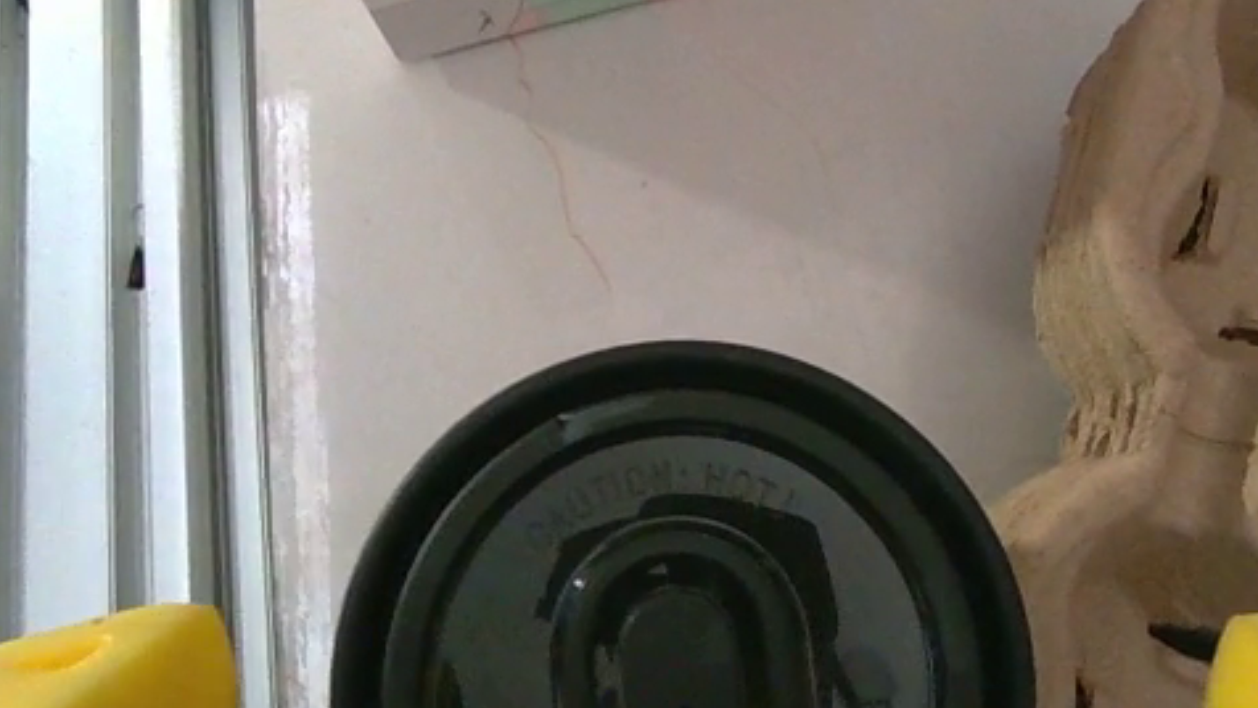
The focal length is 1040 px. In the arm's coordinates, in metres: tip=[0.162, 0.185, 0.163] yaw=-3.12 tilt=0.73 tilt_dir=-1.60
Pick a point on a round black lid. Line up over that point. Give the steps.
Round black lid: pixel (685, 656)
Where the gripper would land: (709, 638)
Error right in the picture ≈ -0.003 m
Error up in the picture ≈ -0.002 m
Picture right, in the arm's axes = (cos(yaw), sin(yaw)) = (cos(-3.12), sin(-3.12)) = (-1.000, -0.022)
Picture up, in the arm's axes = (-sin(yaw), cos(yaw)) = (0.022, -1.000)
Move = error right * picture right + error up * picture up = -0.003 * (-1.000, -0.022) + (-0.002) * (0.022, -1.000) = (0.003, 0.002) m
Target = tip + move = (0.162, 0.185) + (0.003, 0.002) = (0.165, 0.187) m
Distance to move = sqrt(0.003^2 + 0.002^2) = 0.004 m
Lined up before the move (within 0.02 m)? 0.004 < 0.02, so yes
